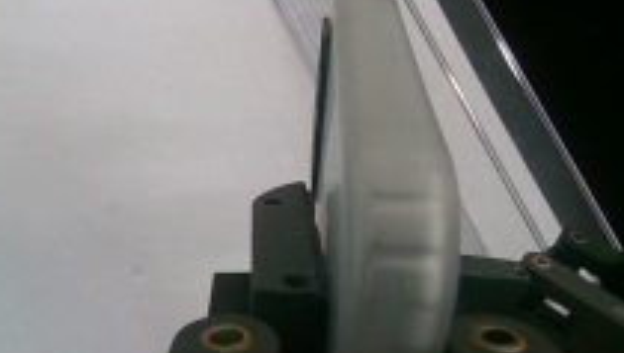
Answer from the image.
Can you see the case? (Y/N) Y
